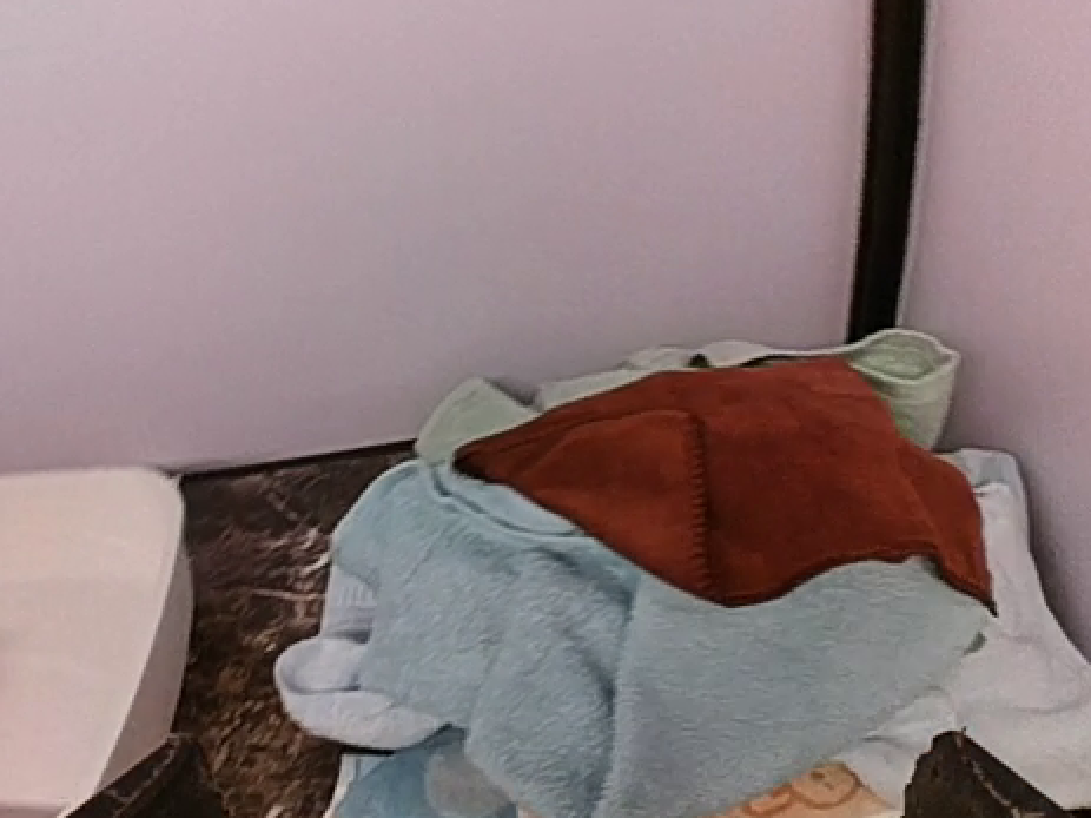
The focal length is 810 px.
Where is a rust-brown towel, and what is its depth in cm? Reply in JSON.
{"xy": [750, 482], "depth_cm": 33.0}
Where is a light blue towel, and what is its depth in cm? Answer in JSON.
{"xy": [623, 706], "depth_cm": 28.6}
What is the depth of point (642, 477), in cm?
34.6
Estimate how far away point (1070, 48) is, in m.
0.34
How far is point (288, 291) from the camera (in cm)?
53.8
